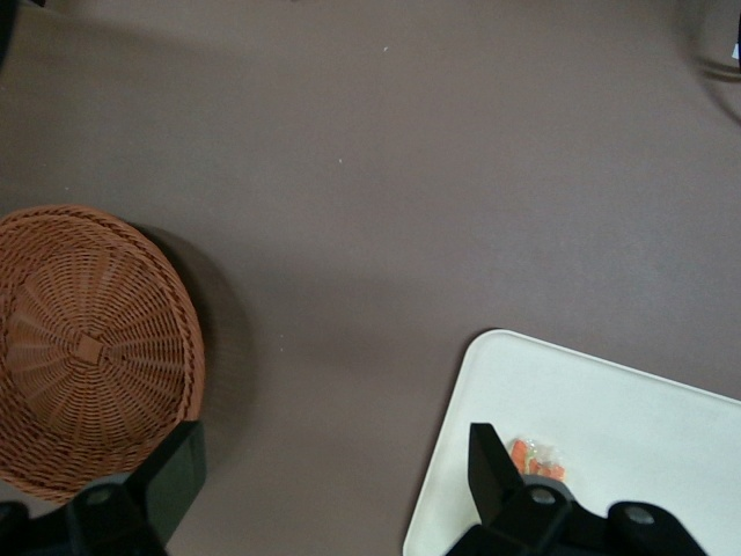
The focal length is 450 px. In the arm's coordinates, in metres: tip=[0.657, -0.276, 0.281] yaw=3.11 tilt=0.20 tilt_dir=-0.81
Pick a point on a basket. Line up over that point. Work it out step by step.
Basket: at (101, 344)
Going straight down, the gripper lands at: (400, 330)
Gap right in the picture: about -0.309 m
Gap up in the picture: about -0.017 m
Picture right, in the arm's axes = (cos(yaw), sin(yaw)) = (cos(3.11), sin(3.11)) = (-1.000, 0.032)
Picture up, in the arm's axes = (-sin(yaw), cos(yaw)) = (-0.032, -1.000)
Move = gap right * picture right + gap up * picture up = -0.309 * (-1.000, 0.032) + (-0.017) * (-0.032, -1.000) = (0.310, 0.007) m
Goal = tip + move = (0.657, -0.276) + (0.310, 0.007) = (0.967, -0.269) m
Length of the move = sqrt(0.310^2 + 0.007^2) = 0.310 m
Already lined up (within 0.02 m)? 0.310 >= 0.02, so no
